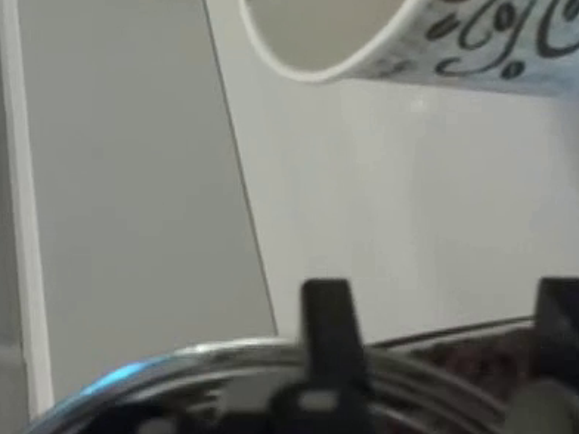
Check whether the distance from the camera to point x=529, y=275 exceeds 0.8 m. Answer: No
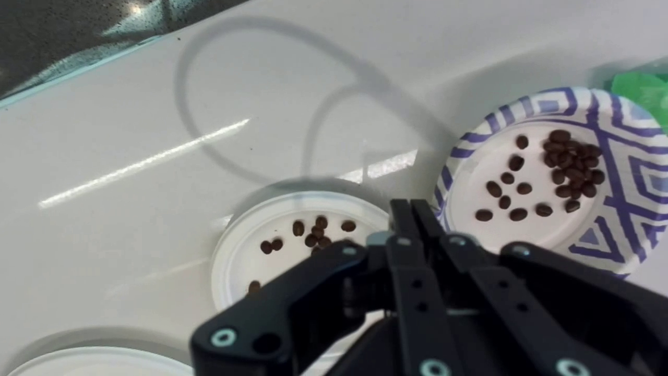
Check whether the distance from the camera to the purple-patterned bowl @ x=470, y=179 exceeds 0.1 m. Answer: Yes
